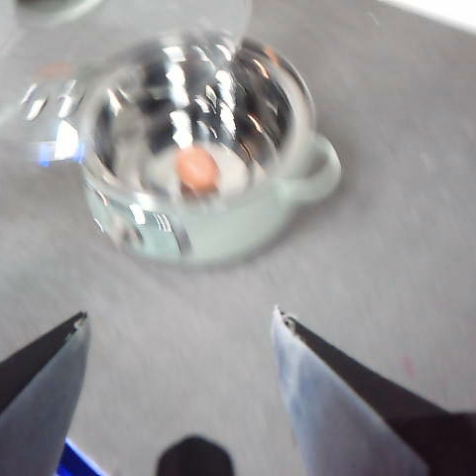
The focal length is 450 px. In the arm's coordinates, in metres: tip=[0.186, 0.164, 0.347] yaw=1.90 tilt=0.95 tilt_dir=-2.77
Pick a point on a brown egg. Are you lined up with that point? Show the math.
Brown egg: at (197, 171)
Going straight down, the gripper lands at: (206, 471)
Gap right in the picture ~ -0.005 m
Gap up in the picture ~ 0.283 m
Picture right, in the arm's axes = (cos(yaw), sin(yaw)) = (cos(1.90), sin(1.90)) = (-0.323, 0.946)
Picture up, in the arm's axes = (-sin(yaw), cos(yaw)) = (-0.946, -0.323)
Move = gap right * picture right + gap up * picture up = -0.005 * (-0.323, 0.946) + 0.283 * (-0.946, -0.323) = (-0.266, -0.096) m
New position = tip + move = (0.186, 0.164) + (-0.266, -0.096) = (-0.080, 0.068) m
Length of the move = sqrt((-0.266)**2 + (-0.096)**2) = 0.283 m
Lined up (within 0.02 m)? 0.283 >= 0.02, so no
